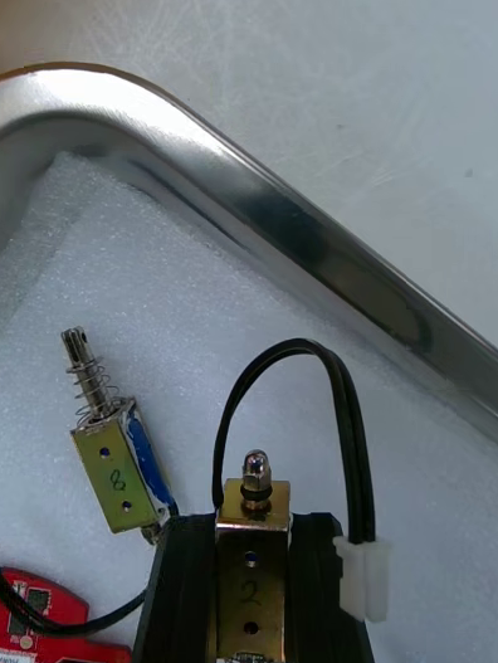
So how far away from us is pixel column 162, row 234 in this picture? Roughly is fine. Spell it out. thirteen centimetres
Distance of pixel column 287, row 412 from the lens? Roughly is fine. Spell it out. fourteen centimetres
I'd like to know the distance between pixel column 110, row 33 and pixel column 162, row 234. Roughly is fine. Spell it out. five centimetres
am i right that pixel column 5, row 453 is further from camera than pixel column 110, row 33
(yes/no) yes
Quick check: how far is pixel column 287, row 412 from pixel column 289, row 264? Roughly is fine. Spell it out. five centimetres
